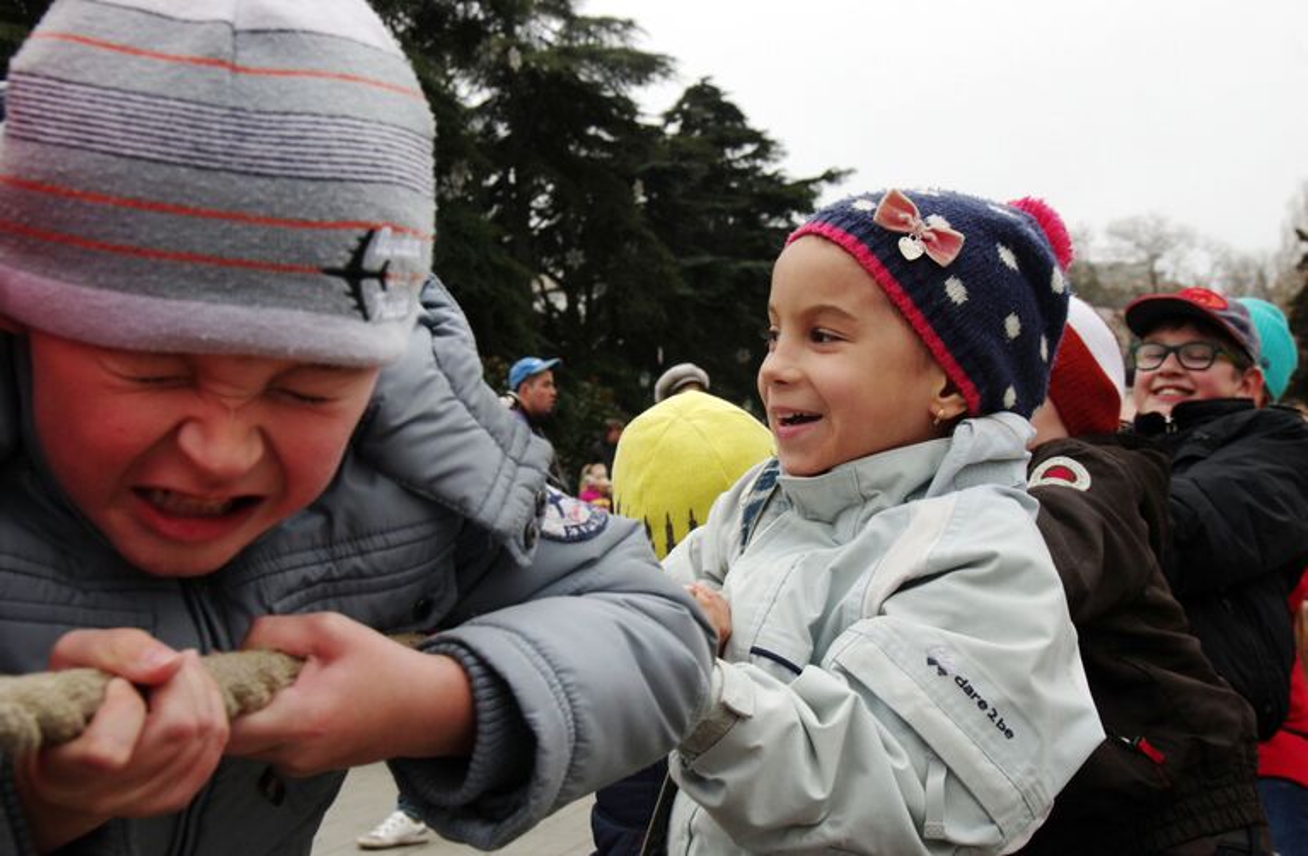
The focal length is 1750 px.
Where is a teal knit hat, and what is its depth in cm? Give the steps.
Position in the image: (1274, 345)
Edges: (1262, 300), (1284, 393)
Apparent size = sqrt((1284 - 1262)**2 + (393 - 300)**2) = 96 px
Actual size ~ 11.8 cm
Depth = focal length * actual size / apparent size = 1750 * 11.8 / 96 = 215.1 cm
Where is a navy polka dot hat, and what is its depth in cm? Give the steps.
Position in the image: (966, 282)
Edges: (853, 196), (1051, 357)
Apparent size = sqrt((1051 - 853)**2 + (357 - 196)**2) = 255 px
Actual size ~ 19.8 cm
Depth = focal length * actual size / apparent size = 1750 * 19.8 / 255 = 135.9 cm
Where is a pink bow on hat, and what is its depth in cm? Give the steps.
Position in the image: (918, 231)
Edges: (880, 203), (957, 254)
Apparent size = sqrt((957 - 880)**2 + (254 - 203)**2) = 92 px
Actual size ~ 7.1 cm
Depth = focal length * actual size / apparent size = 1750 * 7.1 / 92 = 135.1 cm
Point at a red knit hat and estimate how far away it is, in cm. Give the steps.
Position in the image: (1087, 374)
Edges: (1083, 300), (1090, 433)
Apparent size = sqrt((1090 - 1083)**2 + (433 - 300)**2) = 133 px
Actual size ~ 12.5 cm
Depth = focal length * actual size / apparent size = 1750 * 12.5 / 133 = 164.5 cm
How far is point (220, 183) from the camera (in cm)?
91.2
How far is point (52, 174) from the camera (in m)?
0.907
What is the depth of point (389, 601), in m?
1.030
